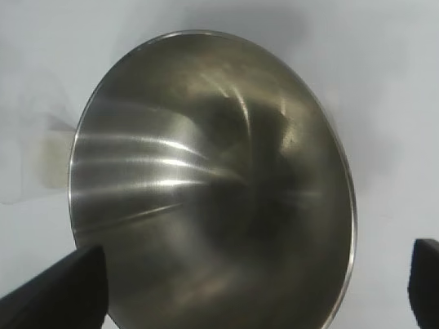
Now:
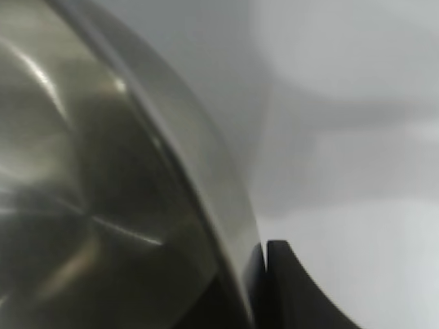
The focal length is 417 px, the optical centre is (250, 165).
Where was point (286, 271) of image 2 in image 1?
on the gripper
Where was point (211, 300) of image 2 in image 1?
on the gripper
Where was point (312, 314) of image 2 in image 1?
on the gripper
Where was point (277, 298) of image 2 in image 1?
on the gripper
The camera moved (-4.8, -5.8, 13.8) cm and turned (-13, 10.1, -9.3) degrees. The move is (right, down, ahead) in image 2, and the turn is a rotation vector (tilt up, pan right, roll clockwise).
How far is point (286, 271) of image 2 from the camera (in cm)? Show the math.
Same point in image 1: it moves with the camera, so can't triangulate
Depth ≈ 9.8 cm
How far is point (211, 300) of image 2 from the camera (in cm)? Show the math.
Same point in image 1: it moves with the camera, so can't triangulate
Depth ≈ 8.7 cm
